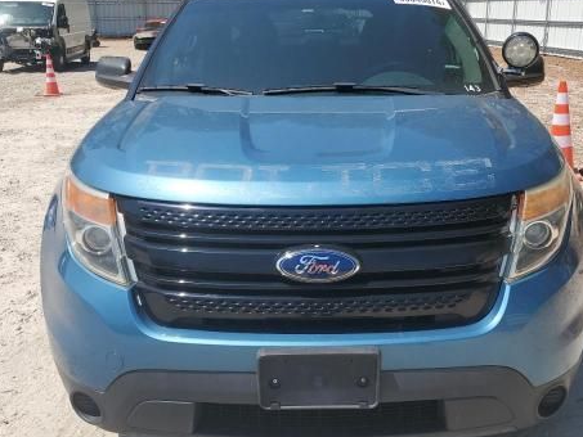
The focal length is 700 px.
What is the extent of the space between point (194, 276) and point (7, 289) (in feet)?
8.72

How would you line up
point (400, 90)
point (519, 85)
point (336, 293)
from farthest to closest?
point (519, 85)
point (400, 90)
point (336, 293)

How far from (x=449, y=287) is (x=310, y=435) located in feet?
2.10

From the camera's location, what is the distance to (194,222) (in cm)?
214

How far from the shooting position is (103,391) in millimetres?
2271

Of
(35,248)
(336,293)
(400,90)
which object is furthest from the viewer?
(35,248)

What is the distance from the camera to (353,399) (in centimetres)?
213

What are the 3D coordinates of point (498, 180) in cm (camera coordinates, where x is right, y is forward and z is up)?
(65, 217, 12)

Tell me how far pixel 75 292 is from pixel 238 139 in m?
0.75

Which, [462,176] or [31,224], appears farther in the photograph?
[31,224]

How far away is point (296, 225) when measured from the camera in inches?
82.5

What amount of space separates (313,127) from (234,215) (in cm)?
60

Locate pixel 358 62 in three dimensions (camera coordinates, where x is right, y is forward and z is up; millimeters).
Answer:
(326, 3371, 762)

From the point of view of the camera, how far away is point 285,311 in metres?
2.15

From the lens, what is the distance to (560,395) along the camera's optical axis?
2319 mm

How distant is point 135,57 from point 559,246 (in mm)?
26201

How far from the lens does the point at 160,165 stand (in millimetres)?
2287

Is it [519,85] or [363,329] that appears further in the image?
[519,85]

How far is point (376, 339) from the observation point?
2.10m

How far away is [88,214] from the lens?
2.30 metres

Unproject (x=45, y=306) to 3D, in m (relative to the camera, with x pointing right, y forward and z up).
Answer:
(-0.84, 2.42, -0.30)

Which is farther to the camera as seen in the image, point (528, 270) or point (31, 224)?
point (31, 224)

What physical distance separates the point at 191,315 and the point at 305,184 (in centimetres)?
54
